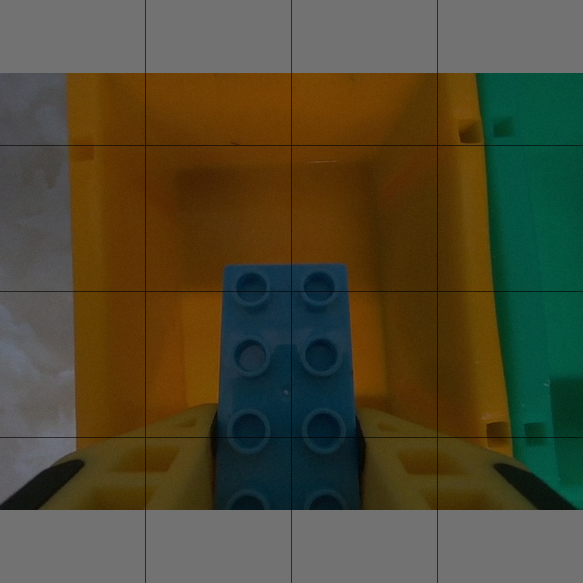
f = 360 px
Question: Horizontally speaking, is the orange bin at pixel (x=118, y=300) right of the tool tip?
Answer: No.

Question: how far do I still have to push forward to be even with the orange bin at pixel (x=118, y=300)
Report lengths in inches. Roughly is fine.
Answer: 1 inch.

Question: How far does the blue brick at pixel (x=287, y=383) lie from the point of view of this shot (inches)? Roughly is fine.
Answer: 3 inches.

